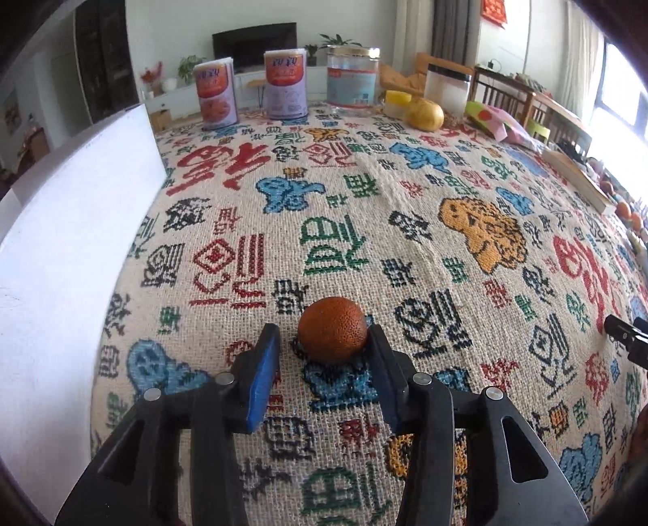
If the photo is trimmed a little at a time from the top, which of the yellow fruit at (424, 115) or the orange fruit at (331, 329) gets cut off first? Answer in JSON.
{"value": "the yellow fruit"}

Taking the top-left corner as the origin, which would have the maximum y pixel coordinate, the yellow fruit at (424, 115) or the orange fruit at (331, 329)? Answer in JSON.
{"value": "the orange fruit"}

